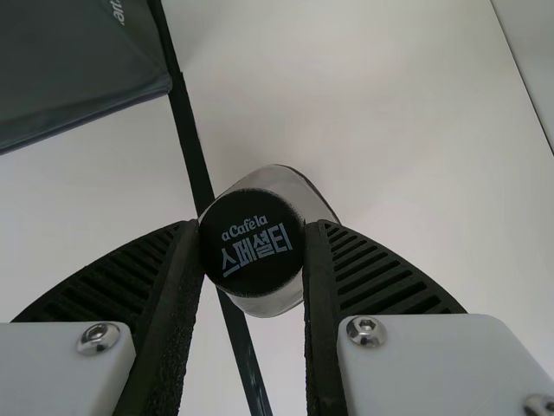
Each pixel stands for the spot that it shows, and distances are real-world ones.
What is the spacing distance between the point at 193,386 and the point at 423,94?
33.6cm

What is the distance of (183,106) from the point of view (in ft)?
1.088

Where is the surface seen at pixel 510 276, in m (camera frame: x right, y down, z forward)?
(0.199, 0.059, 0.288)

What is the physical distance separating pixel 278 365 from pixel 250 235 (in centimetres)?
22.2

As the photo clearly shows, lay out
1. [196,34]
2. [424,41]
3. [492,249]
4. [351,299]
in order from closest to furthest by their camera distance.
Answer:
[351,299]
[492,249]
[424,41]
[196,34]

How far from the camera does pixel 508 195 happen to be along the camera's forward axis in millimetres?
296

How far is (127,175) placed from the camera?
328mm

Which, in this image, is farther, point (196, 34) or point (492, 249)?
point (196, 34)

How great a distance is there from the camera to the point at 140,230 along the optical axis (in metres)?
0.320

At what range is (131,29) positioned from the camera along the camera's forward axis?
0.254 m

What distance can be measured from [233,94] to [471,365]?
31.3 centimetres

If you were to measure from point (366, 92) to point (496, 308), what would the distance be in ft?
0.727

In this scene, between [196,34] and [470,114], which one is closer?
[470,114]

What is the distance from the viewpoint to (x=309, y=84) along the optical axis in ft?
1.060

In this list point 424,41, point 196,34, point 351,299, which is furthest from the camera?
point 196,34

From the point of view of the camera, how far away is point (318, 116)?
319 mm

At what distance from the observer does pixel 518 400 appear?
5.1 cm

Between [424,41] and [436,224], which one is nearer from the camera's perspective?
[436,224]

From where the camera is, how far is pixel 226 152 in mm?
322

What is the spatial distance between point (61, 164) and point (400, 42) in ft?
1.154

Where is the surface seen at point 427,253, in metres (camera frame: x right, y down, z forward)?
(0.131, 0.040, 0.296)

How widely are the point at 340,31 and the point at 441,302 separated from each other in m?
0.316

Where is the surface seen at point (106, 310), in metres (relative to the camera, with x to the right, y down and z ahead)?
(-0.039, 0.023, 0.077)
